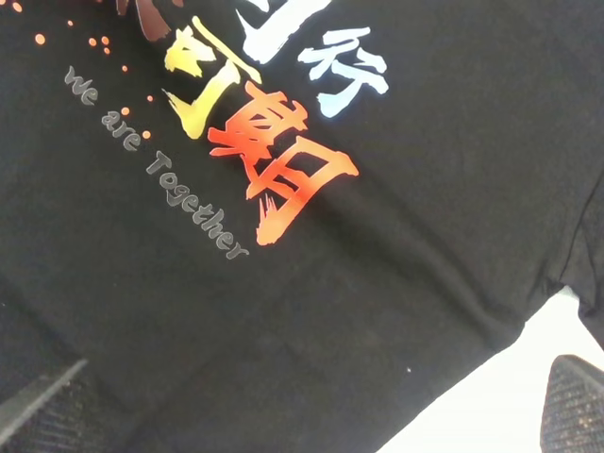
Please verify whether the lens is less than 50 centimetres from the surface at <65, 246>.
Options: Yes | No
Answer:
Yes
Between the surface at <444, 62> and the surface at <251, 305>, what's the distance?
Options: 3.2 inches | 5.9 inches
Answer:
5.9 inches
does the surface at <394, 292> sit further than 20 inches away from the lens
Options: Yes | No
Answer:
No
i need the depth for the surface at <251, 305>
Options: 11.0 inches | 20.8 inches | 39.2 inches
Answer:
11.0 inches
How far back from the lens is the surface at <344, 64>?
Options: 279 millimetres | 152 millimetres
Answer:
279 millimetres
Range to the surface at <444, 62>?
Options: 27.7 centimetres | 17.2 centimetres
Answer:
27.7 centimetres
